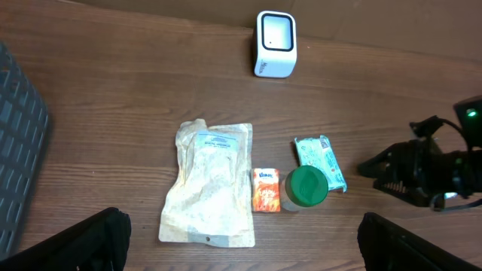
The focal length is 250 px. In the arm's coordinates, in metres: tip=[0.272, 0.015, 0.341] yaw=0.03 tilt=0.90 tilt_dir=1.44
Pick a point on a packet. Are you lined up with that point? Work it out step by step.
Packet: pixel (265, 175)
Going straight down, the gripper lands at: (199, 240)
Error right in the picture ≈ 0.109 m
Error up in the picture ≈ 0.110 m
Picture right, in the arm's axes = (cos(yaw), sin(yaw)) = (cos(0.03), sin(0.03)) = (1.000, 0.030)
Picture up, in the arm's axes = (-sin(yaw), cos(yaw)) = (-0.030, 1.000)
Move = error right · picture right + error up · picture up = 0.109 · (1.000, 0.030) + 0.110 · (-0.030, 1.000) = (0.106, 0.113) m
Goal = tip + move = (0.272, 0.015) + (0.106, 0.113) = (0.378, 0.128) m
Distance to move = √(0.106² + 0.113²) = 0.155 m
Lined up (within 0.02 m)? 0.155 ≥ 0.02, so no
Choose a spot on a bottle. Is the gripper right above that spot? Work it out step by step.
Bottle: pixel (303, 187)
Going straight down, the gripper lands at: (199, 240)
Error right in the picture ≈ 0.156 m
Error up in the picture ≈ 0.079 m
Picture right, in the arm's axes = (cos(yaw), sin(yaw)) = (cos(0.03), sin(0.03)) = (1.000, 0.030)
Picture up, in the arm's axes = (-sin(yaw), cos(yaw)) = (-0.030, 1.000)
Move = error right · picture right + error up · picture up = 0.156 · (1.000, 0.030) + 0.079 · (-0.030, 1.000) = (0.154, 0.084) m
Goal = tip + move = (0.272, 0.015) + (0.154, 0.084) = (0.426, 0.099) m
Distance to move = √(0.154² + 0.084²) = 0.175 m
Lined up (within 0.02 m)? 0.175 ≥ 0.02, so no
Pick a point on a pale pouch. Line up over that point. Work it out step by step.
Pale pouch: pixel (206, 217)
Going straight down, the gripper lands at: (199, 240)
Error right in the picture ≈ 0.010 m
Error up in the picture ≈ 0.037 m
Picture right, in the arm's axes = (cos(yaw), sin(yaw)) = (cos(0.03), sin(0.03)) = (1.000, 0.030)
Picture up, in the arm's axes = (-sin(yaw), cos(yaw)) = (-0.030, 1.000)
Move = error right · picture right + error up · picture up = 0.010 · (1.000, 0.030) + 0.037 · (-0.030, 1.000) = (0.009, 0.037) m
Goal = tip + move = (0.272, 0.015) + (0.009, 0.037) = (0.281, 0.052) m
Distance to move = √(0.009² + 0.037²) = 0.038 m
Lined up before moving (within 0.02 m)? 0.038 ≥ 0.02, so no
